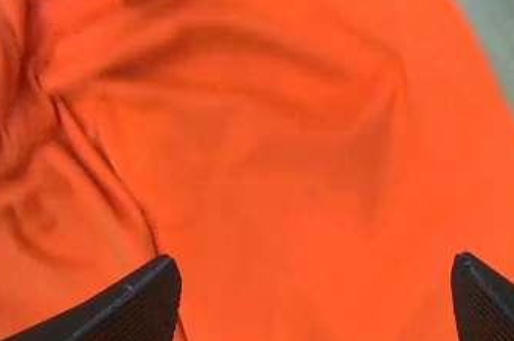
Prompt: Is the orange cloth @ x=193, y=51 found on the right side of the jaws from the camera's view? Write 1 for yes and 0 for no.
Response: 0

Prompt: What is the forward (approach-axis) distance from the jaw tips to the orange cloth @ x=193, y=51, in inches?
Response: 7.4

